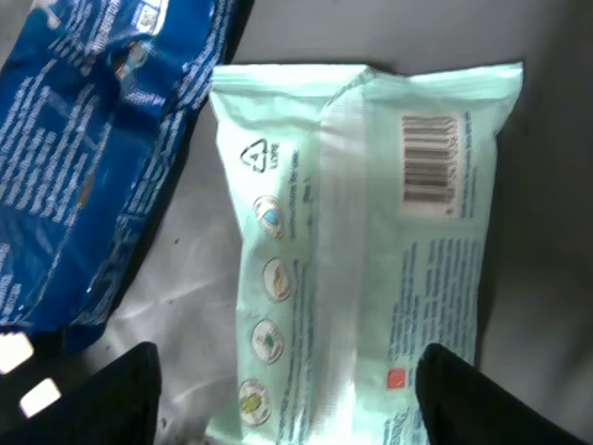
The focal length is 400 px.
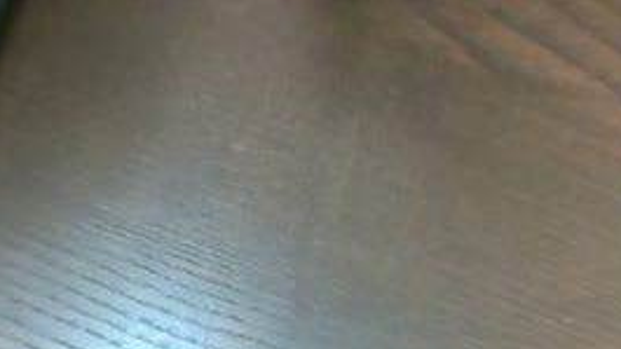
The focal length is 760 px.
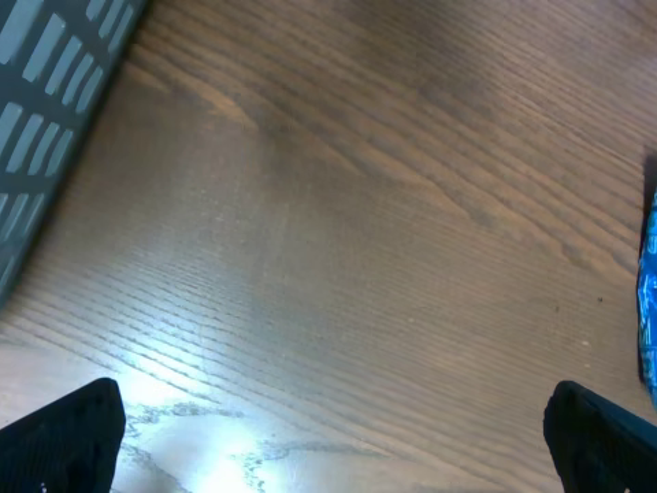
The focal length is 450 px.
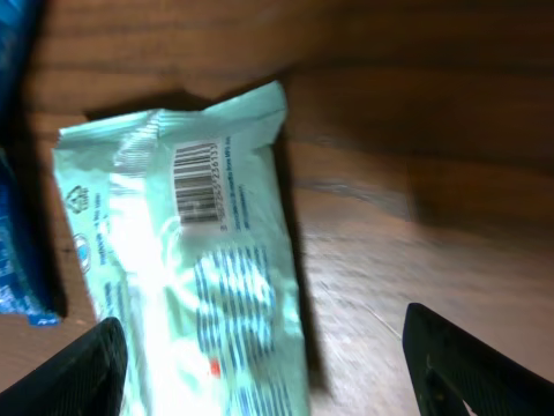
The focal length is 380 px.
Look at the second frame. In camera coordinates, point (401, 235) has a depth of 11.8in.
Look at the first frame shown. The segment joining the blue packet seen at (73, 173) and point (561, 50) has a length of 5.6in.
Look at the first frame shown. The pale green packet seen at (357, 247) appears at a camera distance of 4.1in.
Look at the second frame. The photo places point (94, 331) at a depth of 11.7in.
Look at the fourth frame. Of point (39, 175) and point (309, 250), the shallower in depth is point (309, 250).
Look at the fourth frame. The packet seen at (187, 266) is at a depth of 4.3in.
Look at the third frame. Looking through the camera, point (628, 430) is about 2.8in away.
